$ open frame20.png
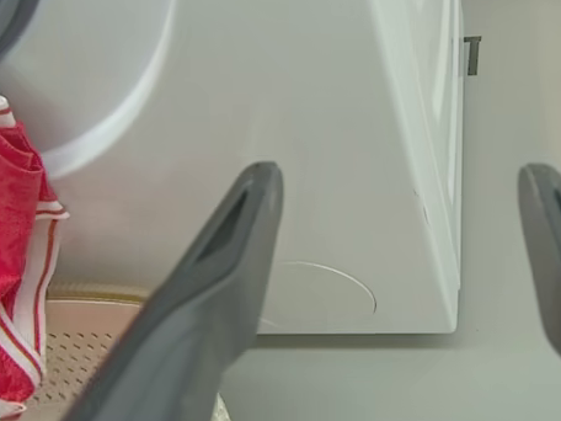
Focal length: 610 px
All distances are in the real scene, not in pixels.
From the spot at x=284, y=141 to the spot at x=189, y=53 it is 2.5 inches.
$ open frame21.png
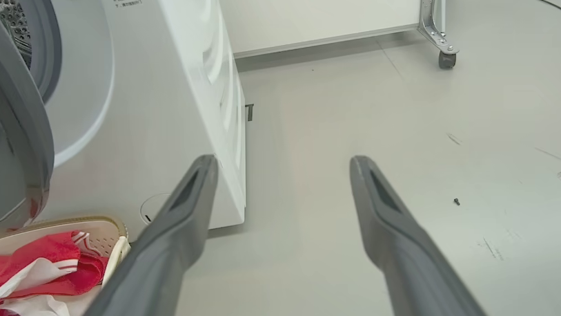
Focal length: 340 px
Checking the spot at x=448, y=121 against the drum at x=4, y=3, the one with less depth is the drum at x=4, y=3.
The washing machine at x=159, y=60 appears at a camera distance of 14.0 inches.
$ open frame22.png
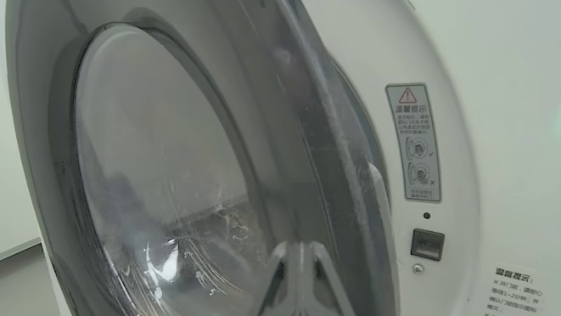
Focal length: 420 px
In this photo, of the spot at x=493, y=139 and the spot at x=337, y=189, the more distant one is the spot at x=493, y=139.
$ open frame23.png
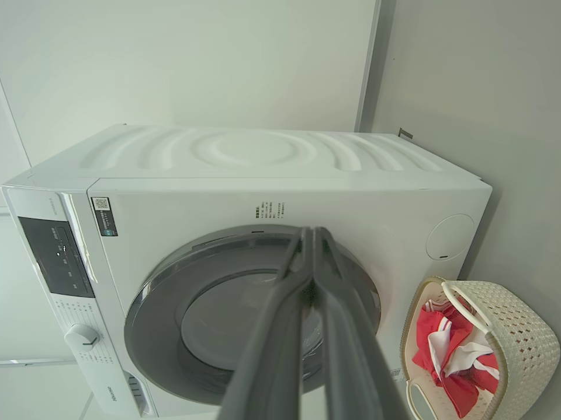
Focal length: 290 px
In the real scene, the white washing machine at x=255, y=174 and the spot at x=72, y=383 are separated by 45.1 inches, point to point.
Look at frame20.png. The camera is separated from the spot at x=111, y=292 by 16.6 inches.
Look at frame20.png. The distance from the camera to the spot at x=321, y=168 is 12.5 inches.
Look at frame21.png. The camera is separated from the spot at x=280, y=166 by 27.5 inches.
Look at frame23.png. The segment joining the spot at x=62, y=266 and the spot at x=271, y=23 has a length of 27.8 inches.
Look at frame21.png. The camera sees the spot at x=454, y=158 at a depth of 25.8 inches.
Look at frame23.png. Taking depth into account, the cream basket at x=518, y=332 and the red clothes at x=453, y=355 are 4.6 inches apart.
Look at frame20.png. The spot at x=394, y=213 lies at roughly 13.3 inches from the camera.
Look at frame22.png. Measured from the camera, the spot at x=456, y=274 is 10.4 inches away.
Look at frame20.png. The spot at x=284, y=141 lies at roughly 12.1 inches from the camera.
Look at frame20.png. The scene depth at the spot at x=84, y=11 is 11.4 inches.
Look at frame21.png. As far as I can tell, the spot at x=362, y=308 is 18.8 inches from the camera.
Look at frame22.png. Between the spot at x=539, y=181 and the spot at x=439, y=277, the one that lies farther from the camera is the spot at x=439, y=277.
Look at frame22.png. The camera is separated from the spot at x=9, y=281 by 40.2 inches.
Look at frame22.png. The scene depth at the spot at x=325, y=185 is 5.3 inches.
